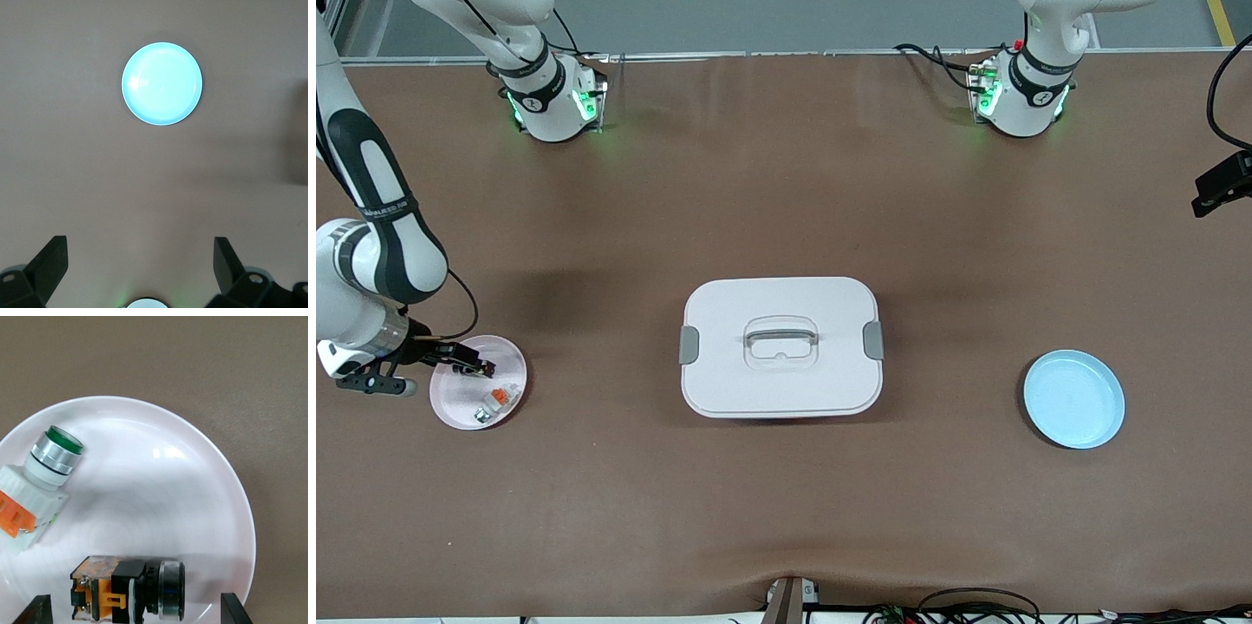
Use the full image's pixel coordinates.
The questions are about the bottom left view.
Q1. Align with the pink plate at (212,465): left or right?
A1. Looks like right.

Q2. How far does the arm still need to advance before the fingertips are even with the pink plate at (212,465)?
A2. About 0.017 metres, forward only.

